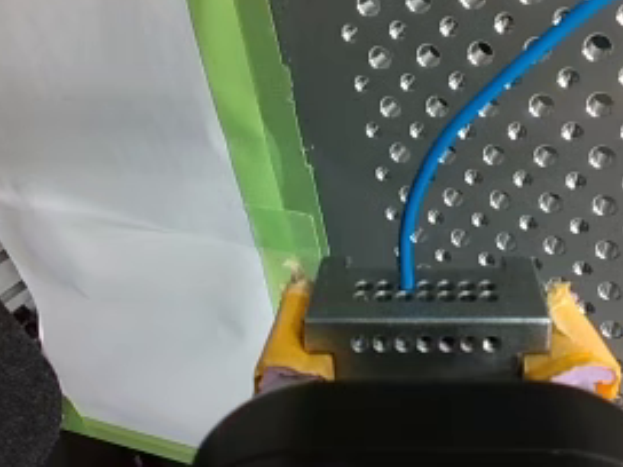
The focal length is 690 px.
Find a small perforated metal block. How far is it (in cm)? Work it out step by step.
Pixel: (452, 330)
Edges: (305, 319), (548, 319)
Size in pixels = 548 - 305 = 243 px
Actual size ≈ 3.9 cm
Depth = focal length × actual size / size in pixels = 690 × 3.9 / 243 = 11.1 cm
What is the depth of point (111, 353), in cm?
48.6
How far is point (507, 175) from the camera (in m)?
0.27
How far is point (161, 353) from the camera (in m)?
0.45
